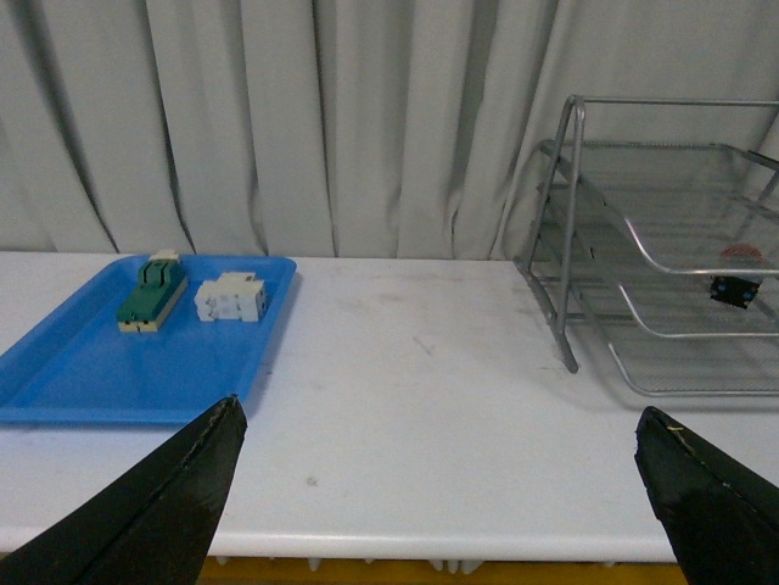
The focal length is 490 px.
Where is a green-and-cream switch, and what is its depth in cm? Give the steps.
Position in the image: (152, 294)
Endpoints: (136, 285), (175, 306)
Size in the image = √((175 - 136)² + (306 - 285)²) = 44 px
True size ≈ 5.6 cm
Distance from the camera = focal length × true size / size in the image = 490 × 5.6 / 44 = 62.4 cm
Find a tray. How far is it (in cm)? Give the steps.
Position in the image: (73, 390)
Endpoints: (21, 338), (268, 342)
Size in the image = √((268 - 21)² + (342 - 338)²) = 247 px
True size ≈ 26.3 cm
Distance from the camera = focal length × true size / size in the image = 490 × 26.3 / 247 = 52.2 cm
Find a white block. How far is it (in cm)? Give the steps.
Position in the image: (229, 299)
Endpoints: (195, 297), (265, 297)
Size in the image = 265 - 195 = 70 px
True size ≈ 8.4 cm
Distance from the camera = focal length × true size / size in the image = 490 × 8.4 / 70 = 58.8 cm
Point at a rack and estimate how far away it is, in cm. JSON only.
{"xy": [571, 233], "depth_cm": 52.5}
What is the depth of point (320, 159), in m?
0.656
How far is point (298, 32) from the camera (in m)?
0.567
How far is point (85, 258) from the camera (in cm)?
73.4
